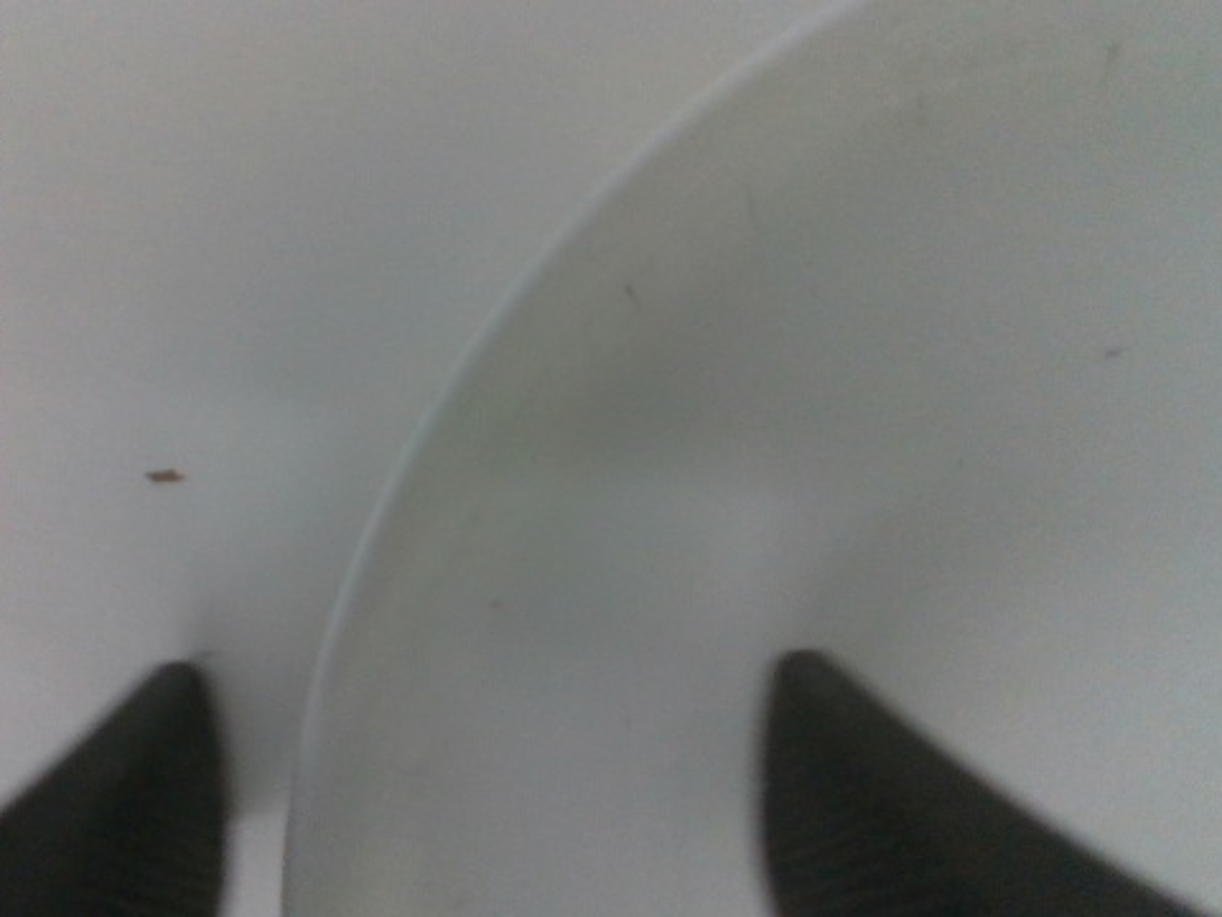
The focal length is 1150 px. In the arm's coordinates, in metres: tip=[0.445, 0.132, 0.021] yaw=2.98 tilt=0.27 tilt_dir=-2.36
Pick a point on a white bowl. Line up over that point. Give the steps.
White bowl: pixel (851, 419)
Spot straight below the gripper: (464, 703)
Gap right in the picture ≈ 0.046 m
Gap up in the picture ≈ 0.032 m
Picture right, in the arm's axes = (cos(yaw), sin(yaw)) = (cos(2.98), sin(2.98)) = (-0.987, 0.161)
Picture up, in the arm's axes = (-sin(yaw), cos(yaw)) = (-0.161, -0.987)
Move = gap right · picture right + gap up · picture up = 0.046 · (-0.987, 0.161) + 0.032 · (-0.161, -0.987) = (-0.051, -0.024) m
Target = tip + move = (0.445, 0.132) + (-0.051, -0.024) = (0.394, 0.108) m
Length of the move = √((-0.051)² + (-0.024)²) = 0.056 m
Lined up before moving (within 0.02 m)? 0.056 ≥ 0.02, so no
